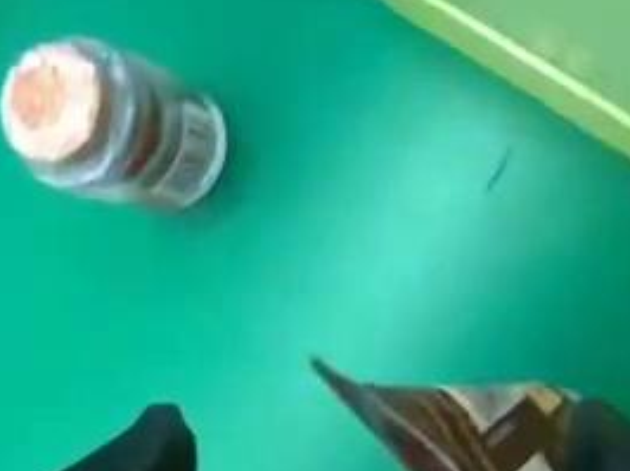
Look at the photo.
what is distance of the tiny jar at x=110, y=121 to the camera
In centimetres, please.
approx. 20.4 centimetres

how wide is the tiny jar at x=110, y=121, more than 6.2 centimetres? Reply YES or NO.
NO

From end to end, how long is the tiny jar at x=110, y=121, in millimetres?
approx. 69 millimetres

